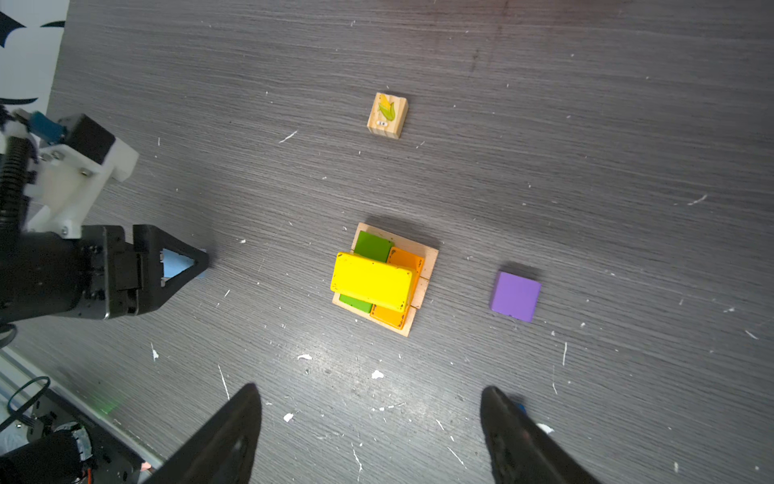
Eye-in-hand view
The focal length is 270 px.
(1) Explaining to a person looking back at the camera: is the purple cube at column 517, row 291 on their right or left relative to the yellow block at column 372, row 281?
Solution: left
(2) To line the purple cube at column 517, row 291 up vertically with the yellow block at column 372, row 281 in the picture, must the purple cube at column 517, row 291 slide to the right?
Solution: no
